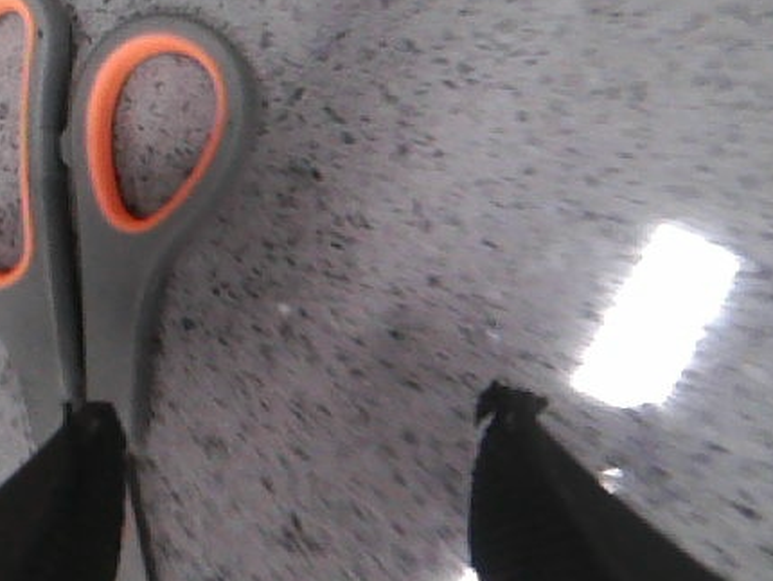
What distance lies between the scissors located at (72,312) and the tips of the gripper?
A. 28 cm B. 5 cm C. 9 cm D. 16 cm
C.
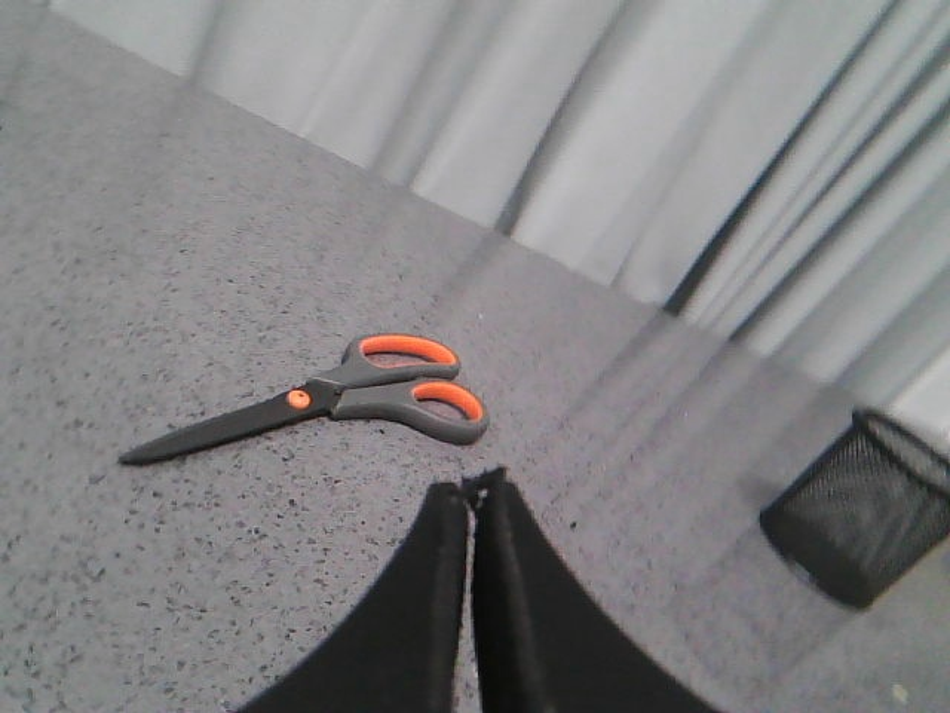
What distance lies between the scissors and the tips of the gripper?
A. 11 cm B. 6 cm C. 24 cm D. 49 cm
C.
